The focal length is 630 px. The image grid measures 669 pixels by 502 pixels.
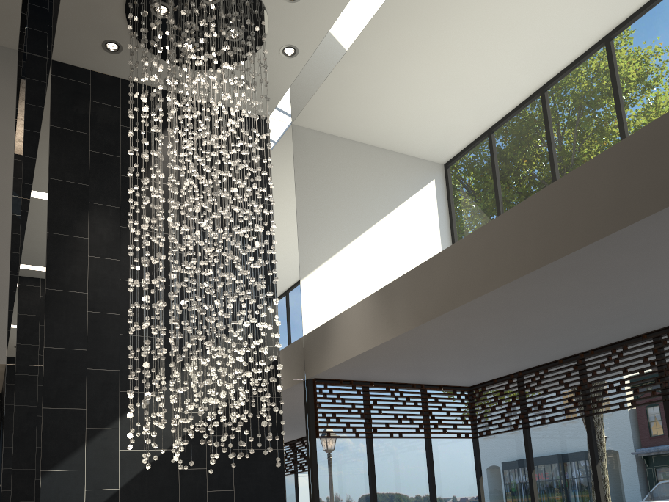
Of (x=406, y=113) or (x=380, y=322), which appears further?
(x=406, y=113)

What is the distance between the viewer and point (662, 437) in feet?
18.1

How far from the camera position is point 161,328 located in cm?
476

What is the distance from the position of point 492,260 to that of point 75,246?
13.0 ft

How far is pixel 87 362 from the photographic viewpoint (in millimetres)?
5818

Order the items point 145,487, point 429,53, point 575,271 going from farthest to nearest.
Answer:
point 429,53
point 145,487
point 575,271

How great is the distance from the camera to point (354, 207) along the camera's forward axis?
318 inches

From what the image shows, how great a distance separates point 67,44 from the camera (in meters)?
6.70

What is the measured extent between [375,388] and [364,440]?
0.64 meters

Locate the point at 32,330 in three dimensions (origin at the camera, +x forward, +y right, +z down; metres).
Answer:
(5.71, -2.73, 0.71)

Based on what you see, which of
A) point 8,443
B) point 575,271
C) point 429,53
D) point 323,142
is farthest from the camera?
point 323,142

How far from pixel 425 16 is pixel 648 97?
226 cm

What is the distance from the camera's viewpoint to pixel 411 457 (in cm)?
711

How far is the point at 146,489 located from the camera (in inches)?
220

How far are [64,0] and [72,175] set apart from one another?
148 cm

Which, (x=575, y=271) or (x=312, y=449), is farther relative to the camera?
(x=312, y=449)

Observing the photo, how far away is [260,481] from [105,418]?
1634 mm

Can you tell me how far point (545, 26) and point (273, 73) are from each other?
9.11 feet

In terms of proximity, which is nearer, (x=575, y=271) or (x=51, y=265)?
(x=575, y=271)

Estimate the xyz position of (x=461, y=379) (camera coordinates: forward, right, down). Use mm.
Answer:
(7357, 1512, 1503)

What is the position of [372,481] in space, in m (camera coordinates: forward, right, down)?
(6.68, 0.42, 2.52)

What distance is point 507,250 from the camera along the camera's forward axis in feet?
14.5

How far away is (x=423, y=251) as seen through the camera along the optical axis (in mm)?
8390
